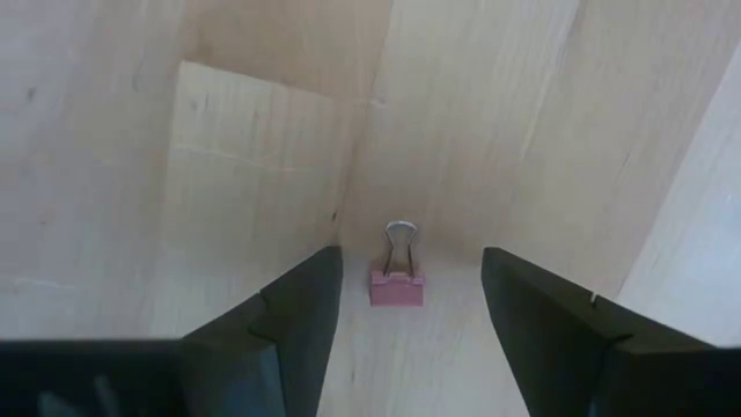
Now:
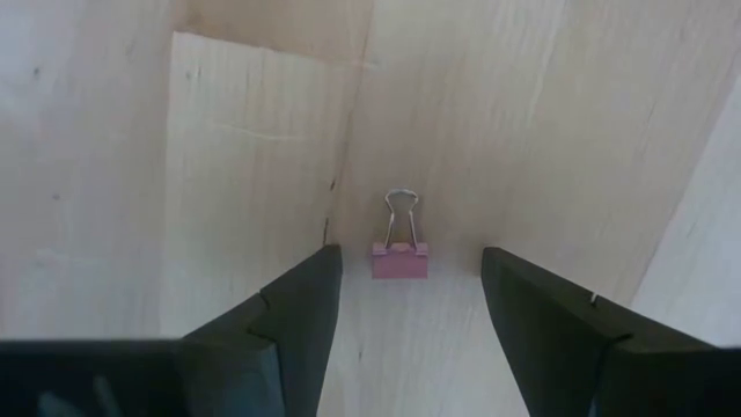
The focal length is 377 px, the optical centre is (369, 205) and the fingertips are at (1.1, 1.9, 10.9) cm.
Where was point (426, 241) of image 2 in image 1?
[423, 270]
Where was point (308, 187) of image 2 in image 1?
[310, 215]
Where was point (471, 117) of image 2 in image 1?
[470, 155]
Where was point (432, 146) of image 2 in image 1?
[432, 181]
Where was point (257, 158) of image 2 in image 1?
[260, 187]
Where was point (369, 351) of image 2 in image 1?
[361, 373]
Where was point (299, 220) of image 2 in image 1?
[298, 246]
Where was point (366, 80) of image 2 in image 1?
[372, 117]
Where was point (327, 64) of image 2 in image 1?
[334, 100]
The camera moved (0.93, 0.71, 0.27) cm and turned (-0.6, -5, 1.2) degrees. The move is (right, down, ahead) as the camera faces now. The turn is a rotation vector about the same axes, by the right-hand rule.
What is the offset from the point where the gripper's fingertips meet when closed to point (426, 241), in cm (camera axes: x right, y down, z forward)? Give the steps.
Match in image 1: (423, 270)
Lens distortion: small
Without the rotation = (423, 270) rotated by (0.6, 5, -1.2) degrees = (458, 265)
Shift in x = 458 − 426 = 32 px
Pixels from centre = 458 − 369 = 89 px
Depth = (focal length × move right − pixels from centre × move ahead) ÷ shift = (377 × 0.93 − 89 × 0.27) ÷ 32 = (350.61 − 24.03) ÷ 32 = 326.58 ÷ 32 = 10.2 cm
Right of the camera = (x − centre x) × depth ÷ focal length = (426 − 369) × 10.2 ÷ 377 = 1.5 cm
Down from the camera = (y − centre y) × depth ÷ focal length = (241 − 205) × 10.2 ÷ 377 = 1.0 cm
From the fingertips = (right, down, depth) − fingertips = (1.5, 1.0, 10.2) − (1.1, 1.9, 10.9) = (0.4, -0.9, -0.7) cm
Would closing now pinch that exact spot? maybe
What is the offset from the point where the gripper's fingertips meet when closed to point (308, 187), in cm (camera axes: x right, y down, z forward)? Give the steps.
Match in image 1: (310, 215)
Lens distortion: small
Without the rotation = (310, 215) rotated by (0.6, 5, -1.2) degrees = (344, 212)
Shift in x = 344 − 308 = 36 px
Pixels from centre = 344 − 369 = -25 px
Depth = (focal length × move right − pixels from centre × move ahead) ÷ shift = (377 × 0.93 − (-25) × 0.27) ÷ 36 = (350.61 − (-6.75)) ÷ 36 = 357.36 ÷ 36 = 9.9 cm
Right of the camera = (x − centre x) × depth ÷ focal length = (308 − 369) × 9.9 ÷ 377 = -1.6 cm
Down from the camera = (y − centre y) × depth ÷ focal length = (187 − 205) × 9.9 ÷ 377 = -0.5 cm
From the fingertips = (right, down, depth) − fingertips = (-1.6, -0.5, 9.9) − (1.1, 1.9, 10.9) = (-2.7, -2.4, -1.0) cm
Would closing now pinch that exact spot? no
